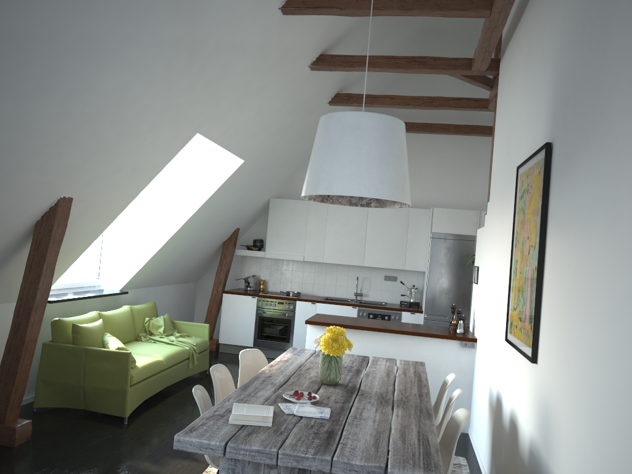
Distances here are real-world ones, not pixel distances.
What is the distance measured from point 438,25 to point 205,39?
4.43 metres

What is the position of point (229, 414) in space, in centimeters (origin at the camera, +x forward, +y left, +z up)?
(270, 43, -88)

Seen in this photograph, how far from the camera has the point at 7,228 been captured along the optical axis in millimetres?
3847

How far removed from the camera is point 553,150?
2914 millimetres

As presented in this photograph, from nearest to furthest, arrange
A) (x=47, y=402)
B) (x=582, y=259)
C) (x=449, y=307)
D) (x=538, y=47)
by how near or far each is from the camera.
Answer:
(x=582, y=259), (x=538, y=47), (x=47, y=402), (x=449, y=307)

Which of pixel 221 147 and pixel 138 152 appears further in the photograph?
pixel 221 147

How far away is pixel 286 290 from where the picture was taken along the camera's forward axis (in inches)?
342

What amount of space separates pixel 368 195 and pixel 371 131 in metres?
0.39

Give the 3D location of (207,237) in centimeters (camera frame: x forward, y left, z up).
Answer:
(752, 149, -1)

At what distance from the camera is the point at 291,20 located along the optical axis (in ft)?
15.1

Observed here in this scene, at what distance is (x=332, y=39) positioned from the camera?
5.54 m

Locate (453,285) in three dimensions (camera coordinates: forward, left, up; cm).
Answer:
(752, -189, -67)

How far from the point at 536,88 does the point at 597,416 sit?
2.21 metres

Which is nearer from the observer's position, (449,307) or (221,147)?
(221,147)

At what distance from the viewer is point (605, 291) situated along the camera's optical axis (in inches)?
78.3

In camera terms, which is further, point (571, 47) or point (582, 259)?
point (571, 47)

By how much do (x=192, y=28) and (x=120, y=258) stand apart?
362 centimetres

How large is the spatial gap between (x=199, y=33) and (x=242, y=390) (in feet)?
7.89

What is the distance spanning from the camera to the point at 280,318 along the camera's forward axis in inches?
312

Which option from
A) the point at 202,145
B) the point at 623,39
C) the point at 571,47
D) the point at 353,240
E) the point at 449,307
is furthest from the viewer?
the point at 353,240

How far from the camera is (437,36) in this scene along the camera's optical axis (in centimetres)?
767

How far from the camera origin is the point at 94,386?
4790 mm

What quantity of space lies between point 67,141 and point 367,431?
2.64m
